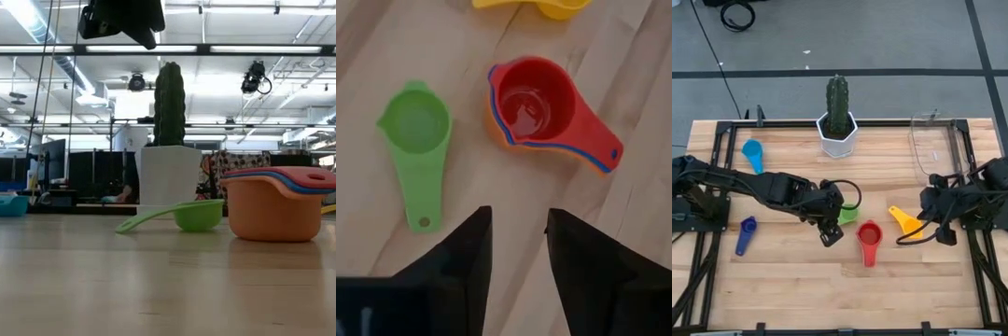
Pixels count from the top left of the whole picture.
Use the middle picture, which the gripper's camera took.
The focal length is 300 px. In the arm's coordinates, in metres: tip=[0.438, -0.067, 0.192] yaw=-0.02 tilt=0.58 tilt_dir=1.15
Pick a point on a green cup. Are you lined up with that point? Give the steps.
Green cup: at (418, 131)
Going straight down, the gripper lands at: (458, 226)
Gap right in the image ≈ -0.042 m
Gap up in the image ≈ 0.086 m
Image right, in the arm's axes = (cos(yaw), sin(yaw)) = (cos(-0.02), sin(-0.02)) = (1.000, -0.020)
Image up, in the arm's axes = (-sin(yaw), cos(yaw)) = (0.020, 1.000)
Move = gap right * image right + gap up * image up = -0.042 * (1.000, -0.020) + 0.086 * (0.020, 1.000) = (-0.040, 0.087) m
Target = tip + move = (0.438, -0.067) + (-0.040, 0.087) = (0.398, 0.020) m
Length of the move = sqrt((-0.040)^2 + 0.087^2) = 0.096 m
Lined up (within 0.02 m)? 0.096 >= 0.02, so no
